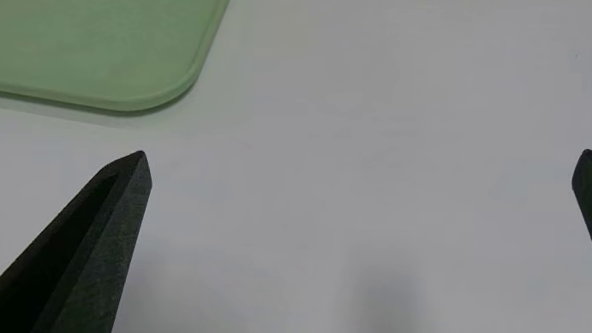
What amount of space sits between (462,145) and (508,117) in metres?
0.035

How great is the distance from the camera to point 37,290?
8.4 centimetres

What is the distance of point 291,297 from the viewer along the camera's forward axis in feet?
0.712

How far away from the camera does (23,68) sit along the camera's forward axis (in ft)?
0.930

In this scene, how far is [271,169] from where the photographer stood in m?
0.256

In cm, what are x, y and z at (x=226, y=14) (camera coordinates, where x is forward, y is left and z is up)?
(32.3, 3.9, 8.7)

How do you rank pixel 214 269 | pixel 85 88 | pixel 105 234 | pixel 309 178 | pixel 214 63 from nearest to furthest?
pixel 105 234
pixel 214 269
pixel 309 178
pixel 85 88
pixel 214 63

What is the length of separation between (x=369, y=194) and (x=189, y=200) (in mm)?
80

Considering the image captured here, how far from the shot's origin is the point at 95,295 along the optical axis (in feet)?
0.293

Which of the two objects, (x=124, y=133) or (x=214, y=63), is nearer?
(x=124, y=133)

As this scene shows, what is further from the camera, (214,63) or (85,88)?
(214,63)

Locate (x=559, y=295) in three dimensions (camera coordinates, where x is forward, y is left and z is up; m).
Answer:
(0.224, -0.109, -0.054)

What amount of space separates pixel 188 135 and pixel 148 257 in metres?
0.066

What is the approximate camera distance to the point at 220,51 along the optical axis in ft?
0.993

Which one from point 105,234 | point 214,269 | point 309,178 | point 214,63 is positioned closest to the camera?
point 105,234

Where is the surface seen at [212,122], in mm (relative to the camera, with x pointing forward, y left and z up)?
(271, 40, 21)

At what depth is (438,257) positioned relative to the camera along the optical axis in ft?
0.761

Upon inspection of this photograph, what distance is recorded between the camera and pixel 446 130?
0.277 metres

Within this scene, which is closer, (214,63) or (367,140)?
(367,140)

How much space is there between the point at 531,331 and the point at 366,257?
0.234ft

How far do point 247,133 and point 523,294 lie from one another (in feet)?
0.468

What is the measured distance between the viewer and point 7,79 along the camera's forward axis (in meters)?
0.278

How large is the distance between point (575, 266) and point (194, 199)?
0.167m
